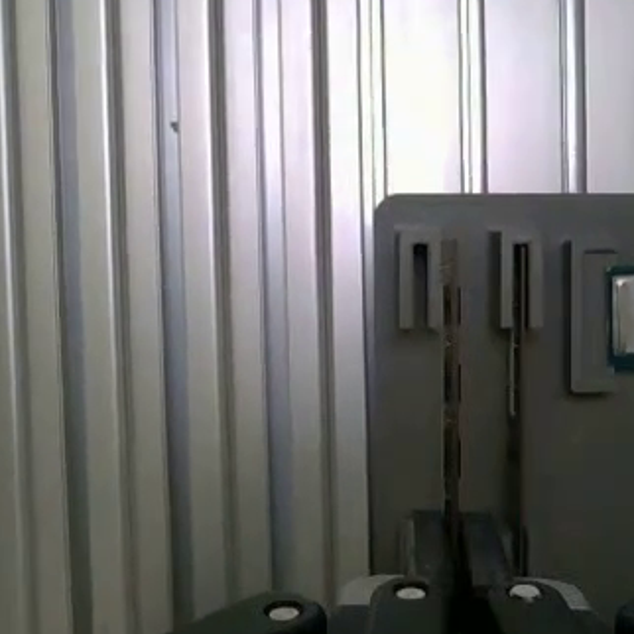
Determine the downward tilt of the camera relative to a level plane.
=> Approximately 84°
